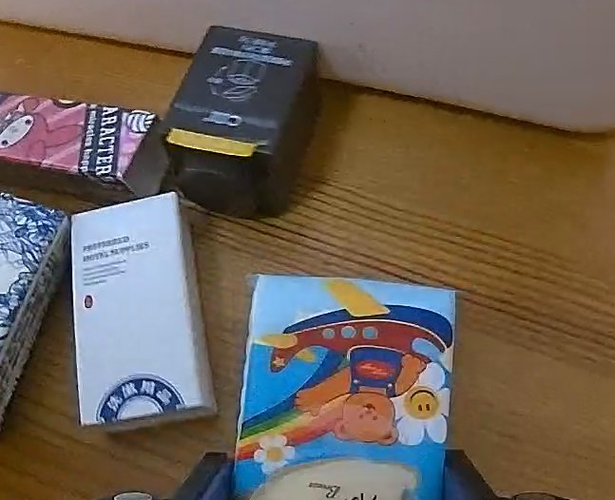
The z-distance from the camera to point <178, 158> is 18.9 cm.
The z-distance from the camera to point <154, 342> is 17.2 cm.
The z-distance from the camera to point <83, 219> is 18.7 cm.
